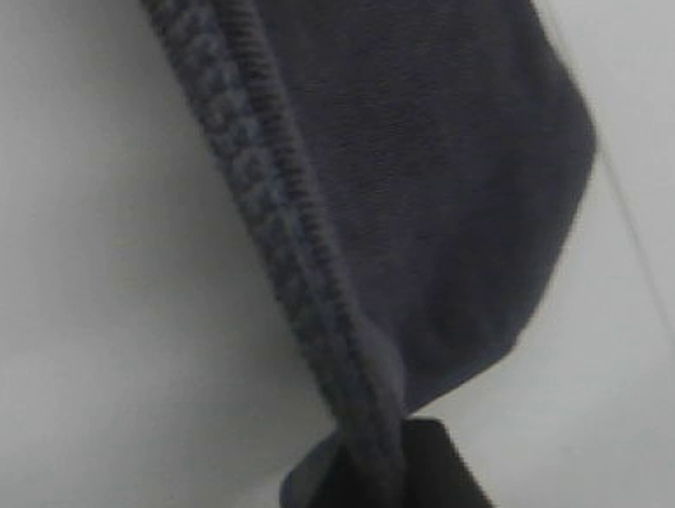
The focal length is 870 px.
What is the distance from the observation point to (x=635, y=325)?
13.71 inches

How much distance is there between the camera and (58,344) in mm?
223

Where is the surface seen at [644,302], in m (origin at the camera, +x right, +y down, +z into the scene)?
(0.126, 0.020, 0.353)

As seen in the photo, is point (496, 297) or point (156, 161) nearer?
point (156, 161)

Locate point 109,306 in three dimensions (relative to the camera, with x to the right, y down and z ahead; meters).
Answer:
(-0.059, 0.014, 0.231)

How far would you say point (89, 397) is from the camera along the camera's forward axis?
0.23m

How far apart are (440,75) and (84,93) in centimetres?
11.7

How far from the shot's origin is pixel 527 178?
30.8cm

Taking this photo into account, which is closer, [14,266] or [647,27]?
[14,266]

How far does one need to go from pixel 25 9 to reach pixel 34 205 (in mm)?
49

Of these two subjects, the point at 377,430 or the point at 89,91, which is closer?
the point at 377,430

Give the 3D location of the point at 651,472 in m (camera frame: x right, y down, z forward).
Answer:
(0.127, 0.088, 0.346)

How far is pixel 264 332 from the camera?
254 mm

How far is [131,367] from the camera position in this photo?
0.23m

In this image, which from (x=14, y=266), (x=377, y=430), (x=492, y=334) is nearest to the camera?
(x=377, y=430)

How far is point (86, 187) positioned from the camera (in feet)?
0.76

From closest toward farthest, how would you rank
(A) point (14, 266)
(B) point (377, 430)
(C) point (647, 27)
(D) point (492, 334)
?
(B) point (377, 430) → (A) point (14, 266) → (D) point (492, 334) → (C) point (647, 27)

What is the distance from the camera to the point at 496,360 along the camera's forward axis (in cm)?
30.3

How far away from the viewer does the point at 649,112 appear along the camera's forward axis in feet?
1.20

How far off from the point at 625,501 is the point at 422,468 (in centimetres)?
26.6

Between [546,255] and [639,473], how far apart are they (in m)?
0.10

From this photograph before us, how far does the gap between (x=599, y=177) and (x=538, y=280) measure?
0.194ft

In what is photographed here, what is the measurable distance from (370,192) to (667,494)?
0.612ft
